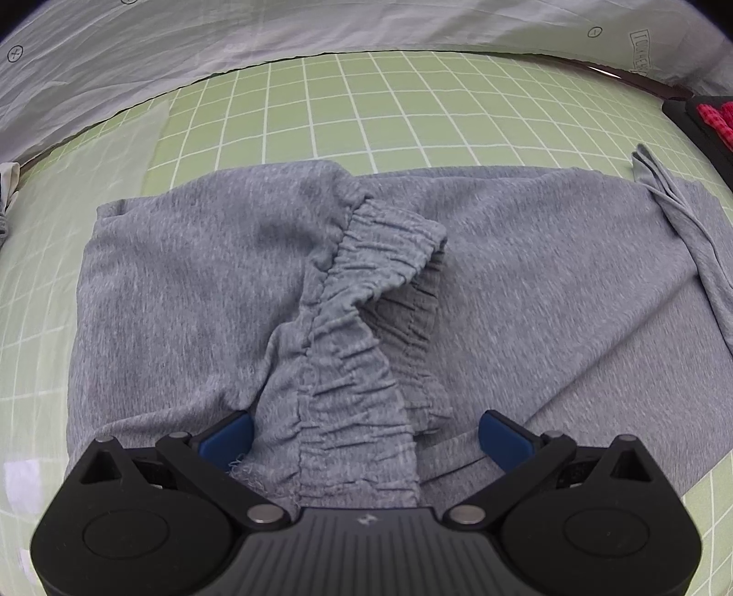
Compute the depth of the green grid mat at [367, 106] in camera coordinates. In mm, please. Approximately 248 millimeters.
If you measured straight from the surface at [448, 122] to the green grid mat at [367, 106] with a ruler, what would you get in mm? About 71 millimeters apart.
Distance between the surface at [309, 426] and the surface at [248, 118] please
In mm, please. Estimated: 271 millimeters.
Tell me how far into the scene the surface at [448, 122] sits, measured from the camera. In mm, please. 238 millimeters or so.
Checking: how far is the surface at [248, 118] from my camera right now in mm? Somewhere near 247 millimeters.
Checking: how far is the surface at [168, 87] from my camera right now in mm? Around 291 millimeters.
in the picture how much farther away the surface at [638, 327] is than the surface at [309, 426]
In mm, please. The surface at [638, 327] sits 48 millimeters further back.
